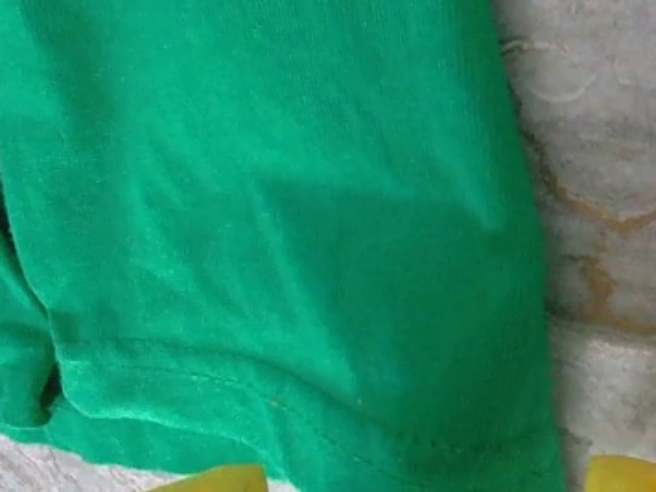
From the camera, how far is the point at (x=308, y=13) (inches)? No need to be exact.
4 in
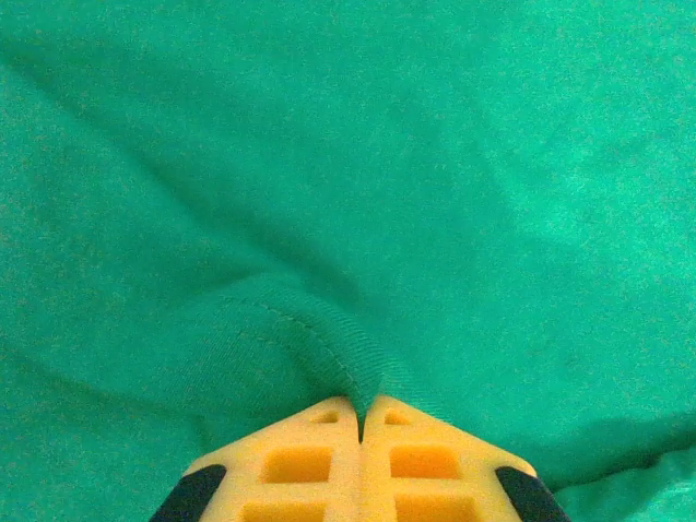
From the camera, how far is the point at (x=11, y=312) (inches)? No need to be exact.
4 in
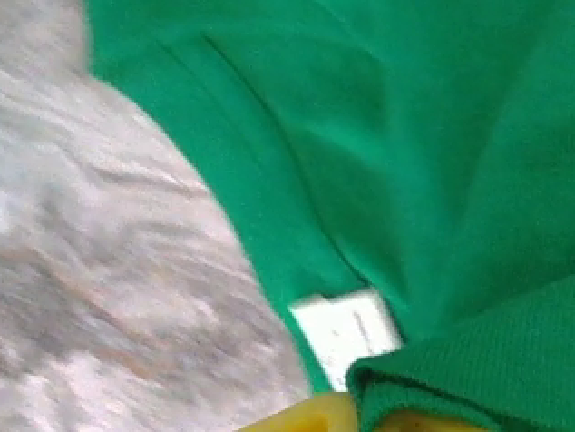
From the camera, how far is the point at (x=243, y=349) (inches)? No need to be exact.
7 in
